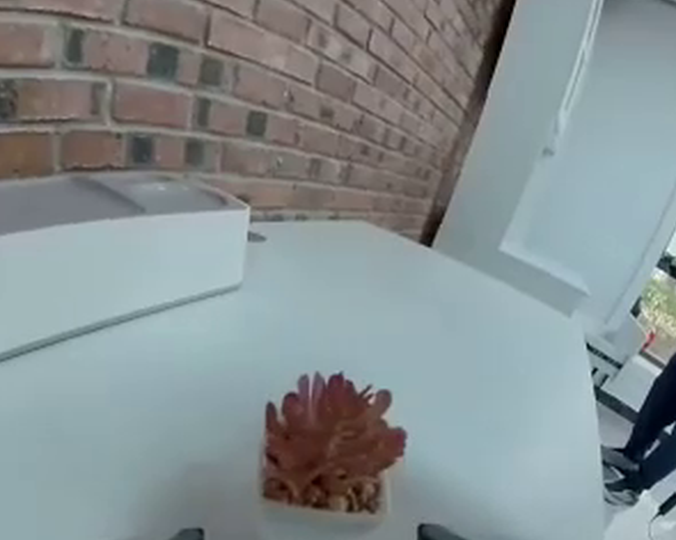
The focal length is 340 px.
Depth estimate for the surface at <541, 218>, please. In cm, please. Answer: 220.2
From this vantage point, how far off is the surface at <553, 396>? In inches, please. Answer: 12.8
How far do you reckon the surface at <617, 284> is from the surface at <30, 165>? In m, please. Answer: 2.784
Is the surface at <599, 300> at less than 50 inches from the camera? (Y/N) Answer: N.
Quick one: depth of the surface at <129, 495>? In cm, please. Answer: 12.5
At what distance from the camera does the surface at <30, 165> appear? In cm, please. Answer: 31.3
